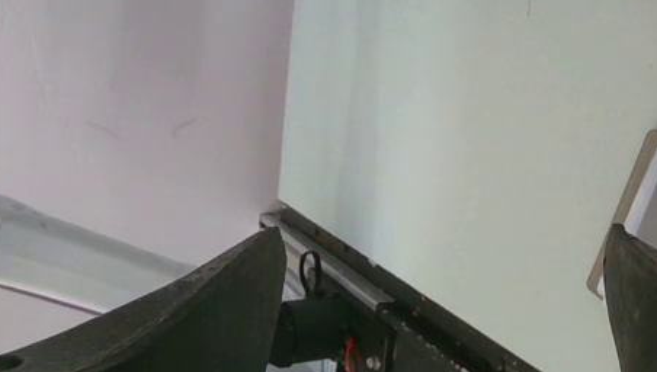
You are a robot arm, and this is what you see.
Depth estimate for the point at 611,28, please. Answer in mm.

342 mm

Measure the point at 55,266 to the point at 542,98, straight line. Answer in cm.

38.5 cm

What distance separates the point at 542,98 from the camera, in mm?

396 mm

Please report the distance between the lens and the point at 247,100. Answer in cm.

89.6 cm

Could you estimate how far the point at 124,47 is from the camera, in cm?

82.4 cm

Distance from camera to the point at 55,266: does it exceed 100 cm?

No

